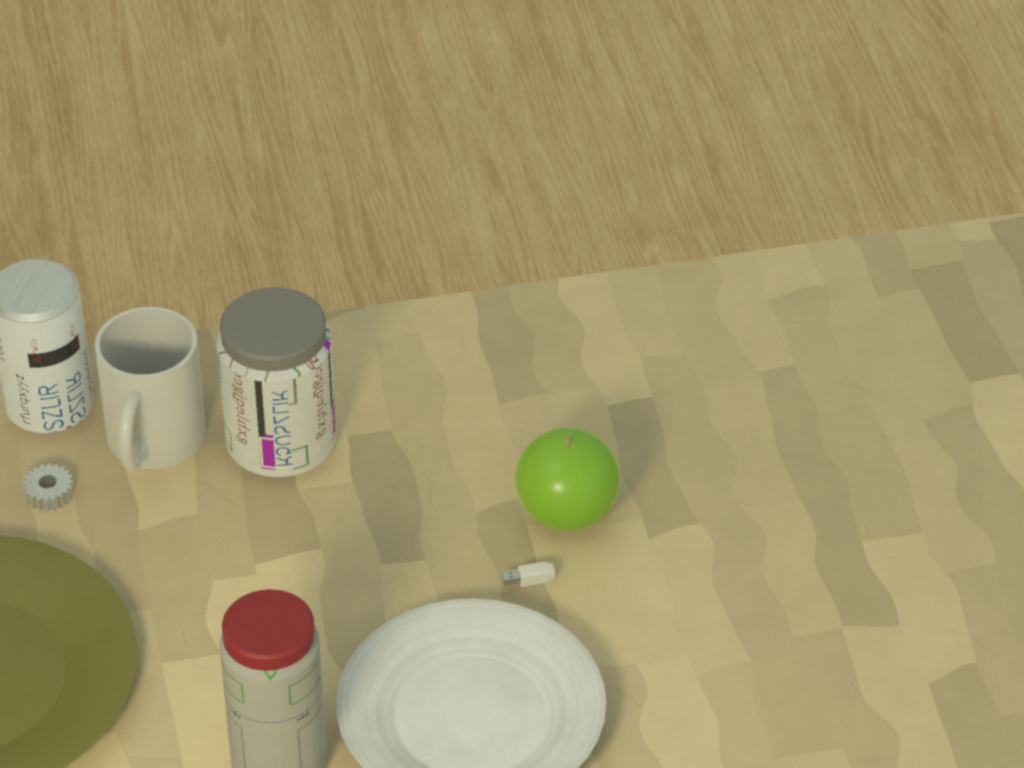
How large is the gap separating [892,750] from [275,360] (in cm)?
50.4

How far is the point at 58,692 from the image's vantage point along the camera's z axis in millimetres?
2036

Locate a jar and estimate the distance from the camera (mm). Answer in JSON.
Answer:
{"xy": [272, 682], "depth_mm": 1890}

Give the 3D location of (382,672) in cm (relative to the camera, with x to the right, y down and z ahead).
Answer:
(-8.8, 19.7, 204.0)

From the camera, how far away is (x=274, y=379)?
6.913 feet

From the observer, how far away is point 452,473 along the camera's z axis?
218.8 cm

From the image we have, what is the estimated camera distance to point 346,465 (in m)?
2.193

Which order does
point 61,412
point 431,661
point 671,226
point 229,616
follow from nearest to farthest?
point 229,616, point 431,661, point 61,412, point 671,226

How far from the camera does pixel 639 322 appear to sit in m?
2.301

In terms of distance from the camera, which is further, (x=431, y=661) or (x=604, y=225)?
(x=604, y=225)

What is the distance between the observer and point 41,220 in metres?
3.613

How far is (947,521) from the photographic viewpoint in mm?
2156

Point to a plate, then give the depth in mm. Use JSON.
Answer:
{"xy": [471, 691], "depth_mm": 2038}

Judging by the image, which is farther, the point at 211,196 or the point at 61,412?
the point at 211,196

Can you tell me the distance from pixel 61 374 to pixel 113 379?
0.058 meters

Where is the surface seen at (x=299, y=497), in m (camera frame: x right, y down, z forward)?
(-0.154, 0.082, 2.170)

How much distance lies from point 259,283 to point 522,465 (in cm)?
145.8

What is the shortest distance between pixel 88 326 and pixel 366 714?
1.550 metres

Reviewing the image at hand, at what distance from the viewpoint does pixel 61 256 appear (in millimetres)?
3568
